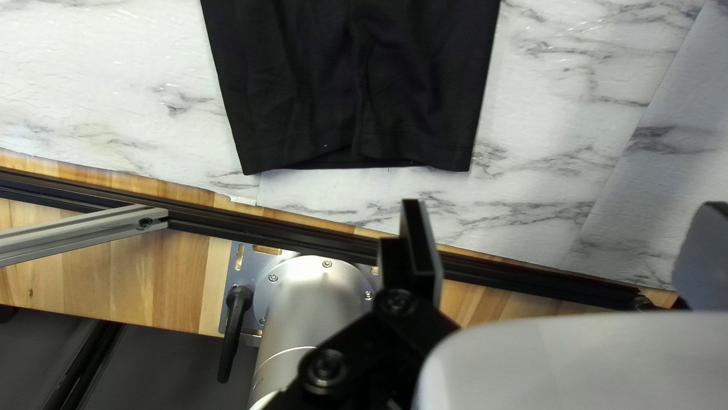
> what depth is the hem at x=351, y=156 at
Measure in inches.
~16.1 in
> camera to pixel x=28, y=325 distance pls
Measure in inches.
~34.3 in
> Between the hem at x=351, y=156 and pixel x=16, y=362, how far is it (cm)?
~77.6 cm
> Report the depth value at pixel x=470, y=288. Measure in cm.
~49.8 cm
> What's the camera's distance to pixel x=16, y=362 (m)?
~0.805 m
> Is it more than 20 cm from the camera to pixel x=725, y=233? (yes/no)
no
